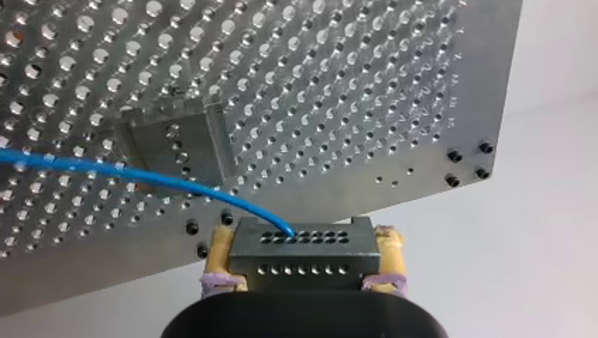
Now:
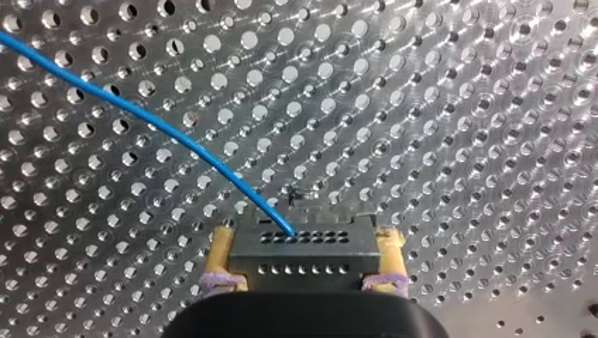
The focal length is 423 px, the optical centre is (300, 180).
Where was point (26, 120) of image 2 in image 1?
out of view
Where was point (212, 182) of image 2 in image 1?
[91, 92]
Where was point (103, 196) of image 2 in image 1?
out of view
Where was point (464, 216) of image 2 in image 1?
[334, 90]
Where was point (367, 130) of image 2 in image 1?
[231, 20]
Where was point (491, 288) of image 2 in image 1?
[367, 149]
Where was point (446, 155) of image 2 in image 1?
[309, 36]
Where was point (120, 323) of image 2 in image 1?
[41, 233]
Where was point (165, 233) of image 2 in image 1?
[59, 146]
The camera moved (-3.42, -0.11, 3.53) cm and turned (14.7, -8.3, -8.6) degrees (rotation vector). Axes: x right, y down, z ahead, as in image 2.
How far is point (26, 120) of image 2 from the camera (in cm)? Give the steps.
Same point in image 1: out of view, so can't triangulate
Depth by eye: about 24.6 cm
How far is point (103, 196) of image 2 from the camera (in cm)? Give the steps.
Same point in image 1: out of view, so can't triangulate
Depth by eye: about 26.8 cm
